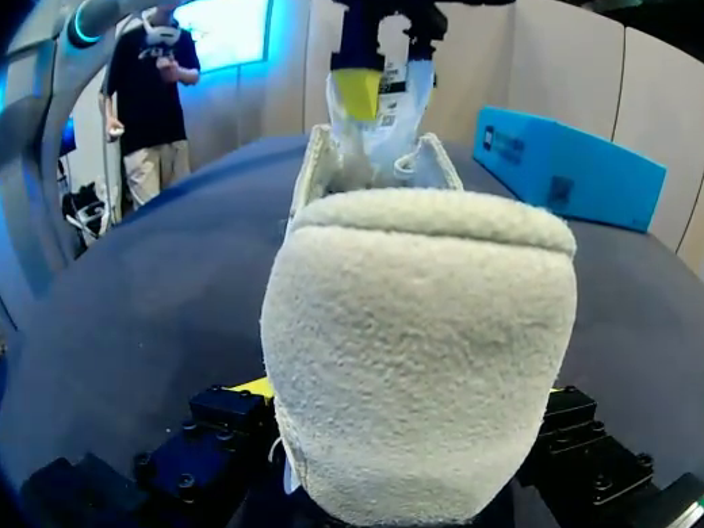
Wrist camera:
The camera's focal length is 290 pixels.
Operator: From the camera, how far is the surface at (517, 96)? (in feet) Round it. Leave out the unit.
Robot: 5
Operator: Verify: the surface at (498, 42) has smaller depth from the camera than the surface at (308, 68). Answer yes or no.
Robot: yes
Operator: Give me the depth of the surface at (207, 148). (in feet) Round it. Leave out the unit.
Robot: 6
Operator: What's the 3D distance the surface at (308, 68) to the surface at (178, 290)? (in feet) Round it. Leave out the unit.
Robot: 6
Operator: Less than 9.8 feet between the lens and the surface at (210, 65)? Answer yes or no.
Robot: yes
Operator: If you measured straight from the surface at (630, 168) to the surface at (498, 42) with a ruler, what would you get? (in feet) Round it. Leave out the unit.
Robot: 5
